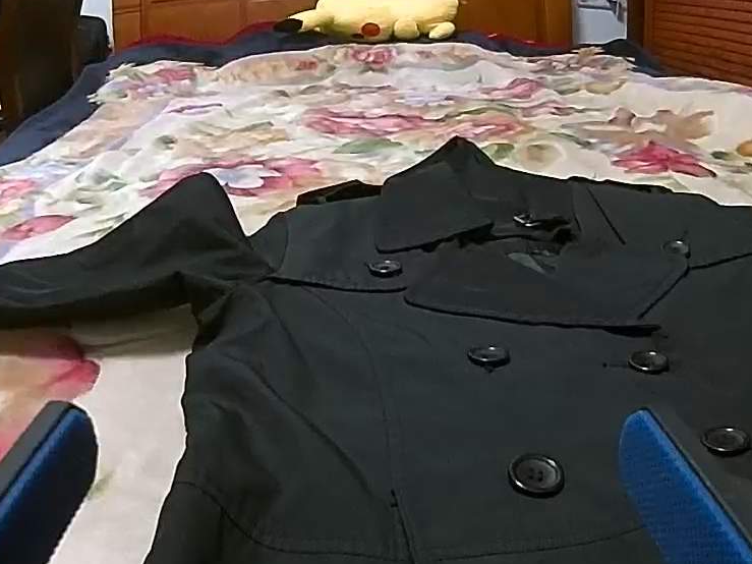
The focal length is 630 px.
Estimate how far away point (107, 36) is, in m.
1.82
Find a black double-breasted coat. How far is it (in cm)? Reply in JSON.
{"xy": [500, 448], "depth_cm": 26.7}
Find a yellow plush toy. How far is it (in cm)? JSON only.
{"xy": [378, 10], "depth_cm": 162.3}
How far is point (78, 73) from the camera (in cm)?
149.0
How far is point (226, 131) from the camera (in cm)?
95.7
